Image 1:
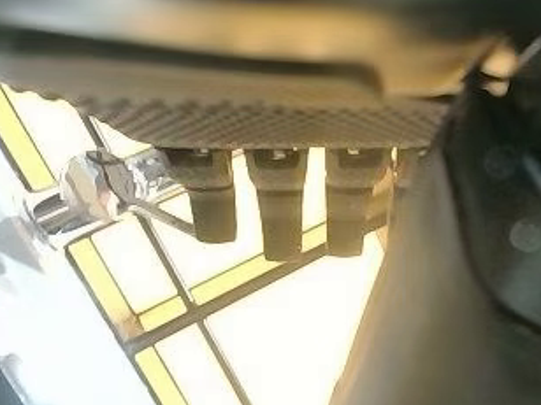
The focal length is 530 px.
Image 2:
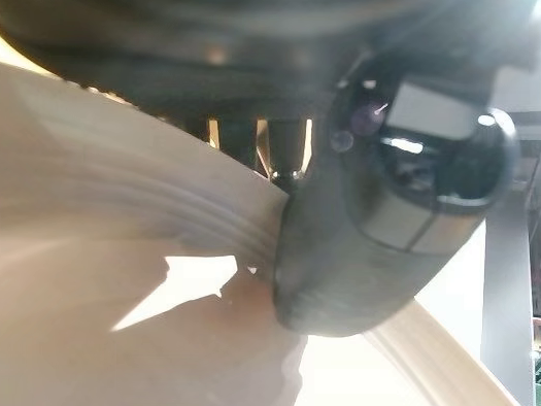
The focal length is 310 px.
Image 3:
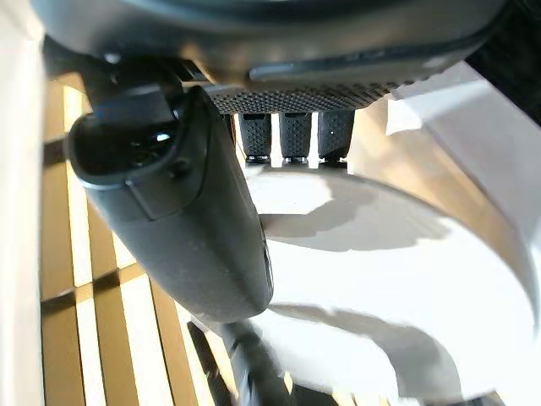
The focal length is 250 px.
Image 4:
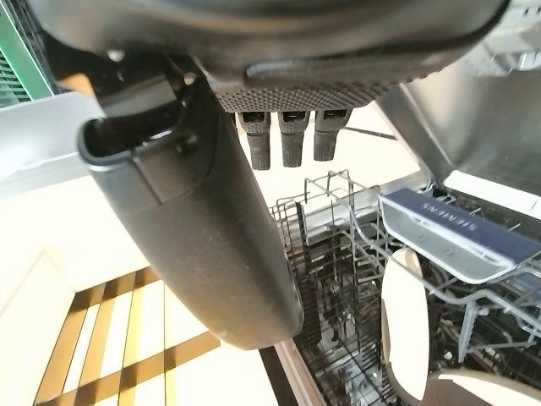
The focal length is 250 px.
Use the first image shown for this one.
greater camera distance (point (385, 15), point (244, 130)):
Point (244, 130)
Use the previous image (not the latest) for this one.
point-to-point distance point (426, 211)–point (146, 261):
103 millimeters
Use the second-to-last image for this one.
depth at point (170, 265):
64 millimeters
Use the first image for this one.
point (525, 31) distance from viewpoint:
53 millimeters
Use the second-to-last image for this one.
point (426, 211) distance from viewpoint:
104 millimeters
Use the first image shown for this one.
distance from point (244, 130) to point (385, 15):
31 millimeters
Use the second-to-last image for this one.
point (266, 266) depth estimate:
96 millimeters
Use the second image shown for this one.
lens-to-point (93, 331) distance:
89 millimeters
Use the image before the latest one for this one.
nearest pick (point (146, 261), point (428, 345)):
Point (146, 261)
